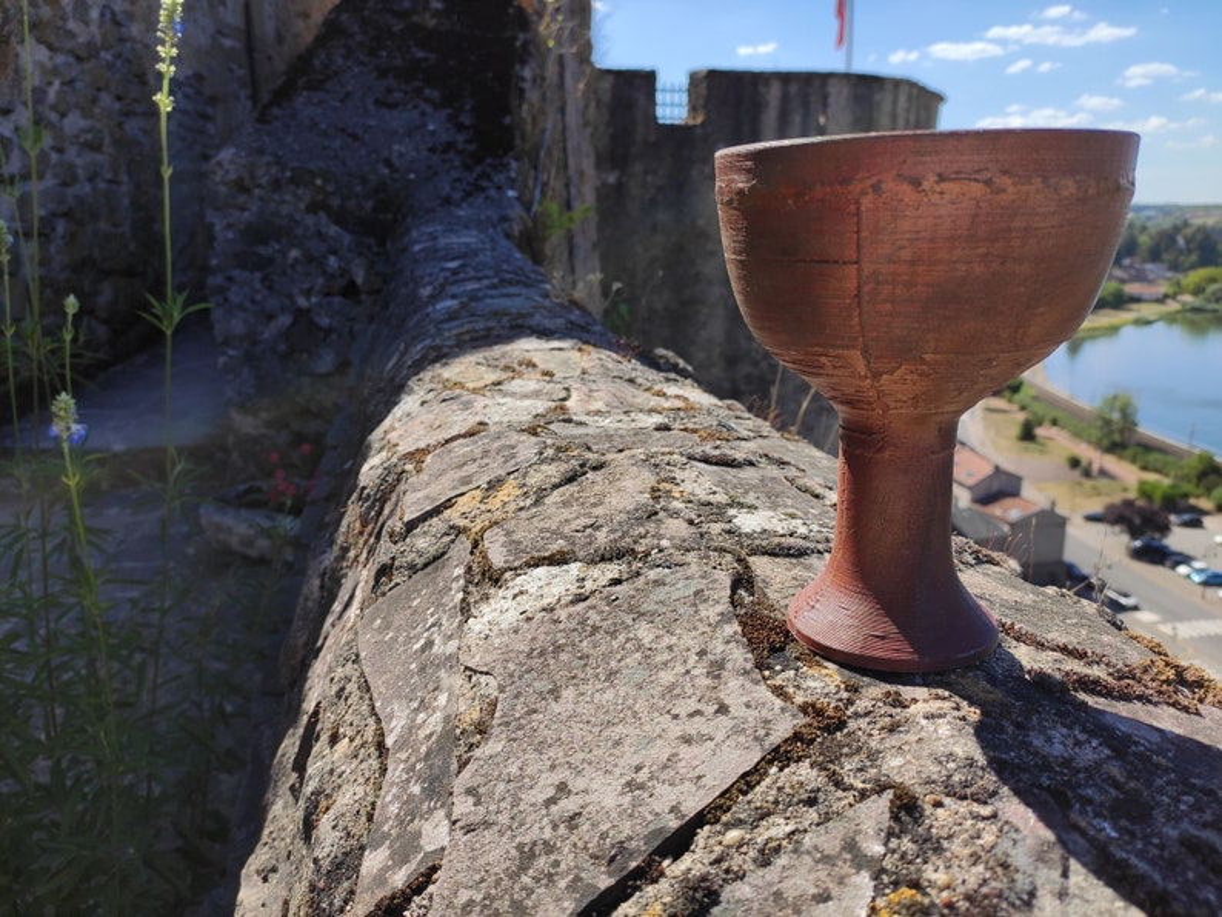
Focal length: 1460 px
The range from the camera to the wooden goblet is 14.3 inches.
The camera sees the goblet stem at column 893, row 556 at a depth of 15.7 inches.
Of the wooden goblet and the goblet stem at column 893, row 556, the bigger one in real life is the wooden goblet.
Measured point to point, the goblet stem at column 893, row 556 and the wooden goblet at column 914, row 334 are 2.6 inches apart.
